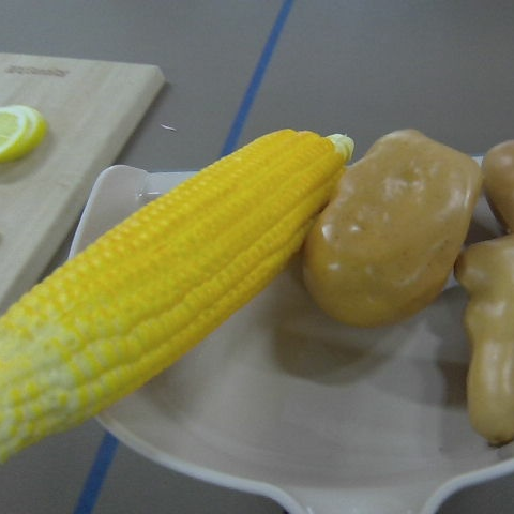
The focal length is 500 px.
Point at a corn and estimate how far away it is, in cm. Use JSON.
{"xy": [126, 305], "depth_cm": 15.2}
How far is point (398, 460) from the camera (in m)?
0.187
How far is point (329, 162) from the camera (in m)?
0.209
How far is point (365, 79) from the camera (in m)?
0.432
